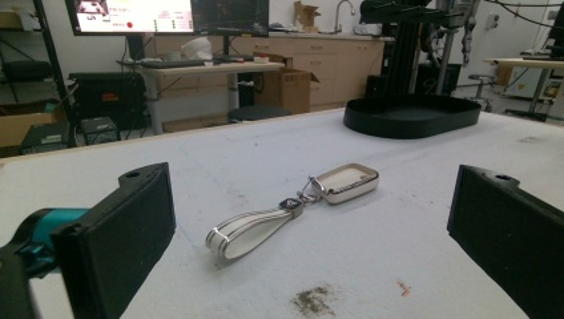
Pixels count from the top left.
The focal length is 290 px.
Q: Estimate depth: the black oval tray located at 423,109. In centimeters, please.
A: 61.9 centimeters
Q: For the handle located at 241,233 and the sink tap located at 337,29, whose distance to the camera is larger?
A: The sink tap
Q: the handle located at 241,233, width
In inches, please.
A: 0.9 inches
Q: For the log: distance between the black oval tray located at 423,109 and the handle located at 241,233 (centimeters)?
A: 56.8 centimeters
